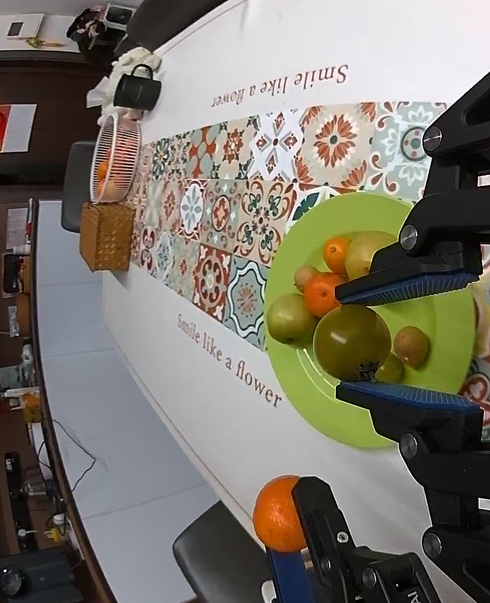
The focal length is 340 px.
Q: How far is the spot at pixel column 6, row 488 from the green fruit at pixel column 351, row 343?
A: 187.7 cm or so.
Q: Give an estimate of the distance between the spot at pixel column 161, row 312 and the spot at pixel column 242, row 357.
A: It's about 27.3 cm.
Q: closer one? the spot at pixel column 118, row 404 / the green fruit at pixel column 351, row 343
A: The green fruit at pixel column 351, row 343 is closer to the camera.
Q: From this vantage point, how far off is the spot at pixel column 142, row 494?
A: It's roughly 97.8 cm from the lens.
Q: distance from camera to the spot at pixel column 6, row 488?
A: Close to 118.3 cm.
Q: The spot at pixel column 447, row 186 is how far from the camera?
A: The camera is 6.6 cm from the spot at pixel column 447, row 186.
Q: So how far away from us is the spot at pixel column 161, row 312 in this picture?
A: 64.4 cm, roughly.
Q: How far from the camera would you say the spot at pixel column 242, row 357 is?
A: It's 43.0 cm away.
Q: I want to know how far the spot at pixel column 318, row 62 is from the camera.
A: Estimated at 30.4 cm.
